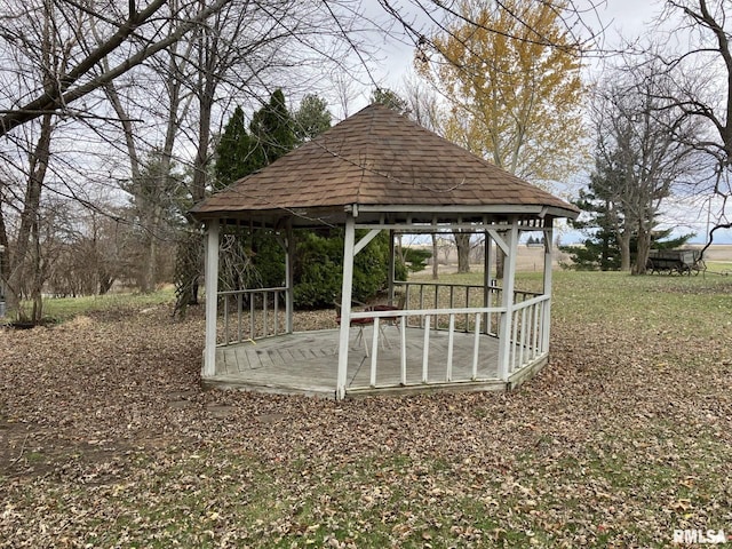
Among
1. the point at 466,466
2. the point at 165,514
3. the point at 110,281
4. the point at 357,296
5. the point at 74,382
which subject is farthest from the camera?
the point at 110,281

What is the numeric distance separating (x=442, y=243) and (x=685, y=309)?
679 inches

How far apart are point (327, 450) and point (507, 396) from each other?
2370 mm

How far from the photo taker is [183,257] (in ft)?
37.6

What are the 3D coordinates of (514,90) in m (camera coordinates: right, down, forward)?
(4.97, -6.15, 17.66)

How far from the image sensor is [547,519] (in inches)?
129

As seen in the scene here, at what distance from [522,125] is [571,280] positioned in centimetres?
581

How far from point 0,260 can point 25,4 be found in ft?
29.9

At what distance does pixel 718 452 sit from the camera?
4.25 meters

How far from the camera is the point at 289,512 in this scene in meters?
3.39

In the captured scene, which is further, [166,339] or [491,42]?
[491,42]

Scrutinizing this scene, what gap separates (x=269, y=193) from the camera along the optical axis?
6121 millimetres

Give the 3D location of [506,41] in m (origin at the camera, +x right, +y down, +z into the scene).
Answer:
(4.43, -7.36, 16.66)

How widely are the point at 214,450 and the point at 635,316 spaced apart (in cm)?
984

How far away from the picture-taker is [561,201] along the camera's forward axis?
20.4 feet

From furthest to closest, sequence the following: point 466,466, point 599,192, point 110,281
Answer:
point 599,192 → point 110,281 → point 466,466

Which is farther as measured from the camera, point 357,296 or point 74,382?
point 357,296

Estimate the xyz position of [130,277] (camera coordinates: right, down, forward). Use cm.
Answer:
(-934, 11, 2094)

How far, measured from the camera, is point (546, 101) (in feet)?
61.7

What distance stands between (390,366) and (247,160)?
25.3 feet

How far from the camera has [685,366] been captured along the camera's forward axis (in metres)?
7.12

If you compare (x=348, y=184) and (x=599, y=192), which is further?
(x=599, y=192)

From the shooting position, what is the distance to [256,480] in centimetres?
384
